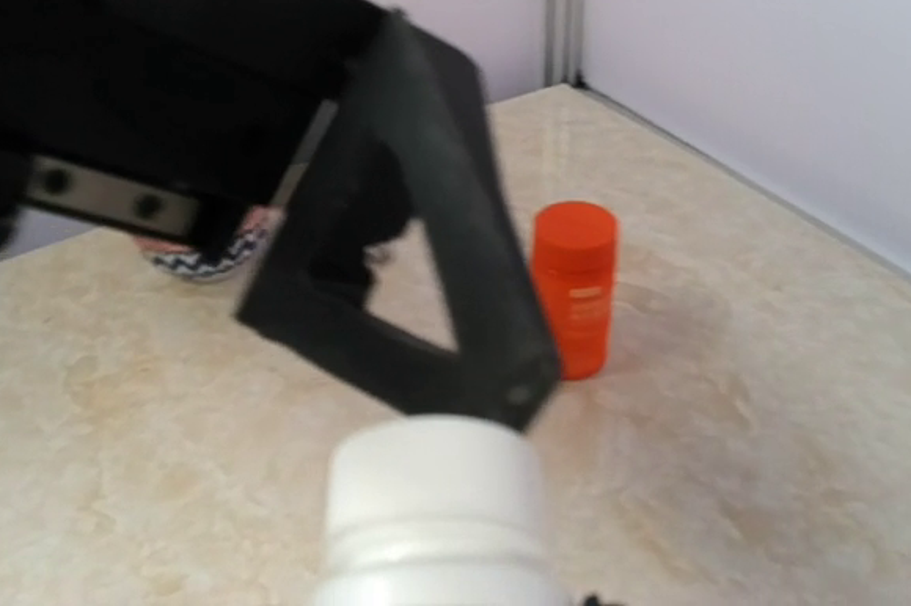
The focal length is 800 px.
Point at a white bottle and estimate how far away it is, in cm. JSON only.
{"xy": [437, 512], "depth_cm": 8.7}
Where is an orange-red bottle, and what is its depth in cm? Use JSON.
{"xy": [577, 233], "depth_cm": 46.6}
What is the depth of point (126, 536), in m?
0.42
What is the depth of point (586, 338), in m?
0.49
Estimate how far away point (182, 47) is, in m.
0.14
